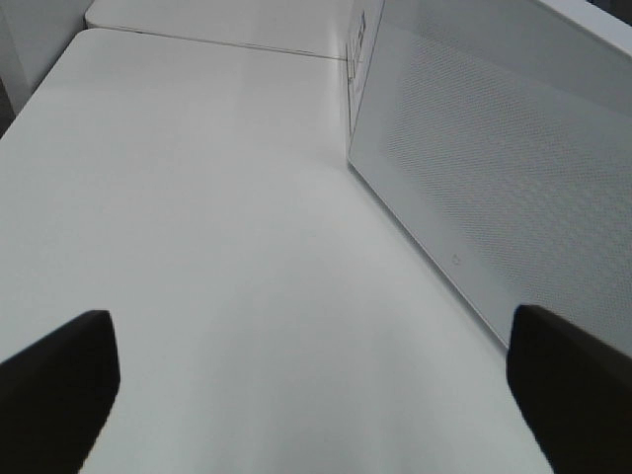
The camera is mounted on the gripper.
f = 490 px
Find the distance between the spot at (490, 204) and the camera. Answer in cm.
roughly 35.7 centimeters
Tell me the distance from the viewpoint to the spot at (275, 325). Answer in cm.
roughly 38.7 centimeters
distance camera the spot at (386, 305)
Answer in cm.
roughly 41.4 centimeters
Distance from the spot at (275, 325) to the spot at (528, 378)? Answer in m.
roughly 0.291 meters
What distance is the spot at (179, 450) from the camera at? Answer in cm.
roughly 31.5 centimeters
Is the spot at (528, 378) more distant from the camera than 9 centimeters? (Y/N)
Y
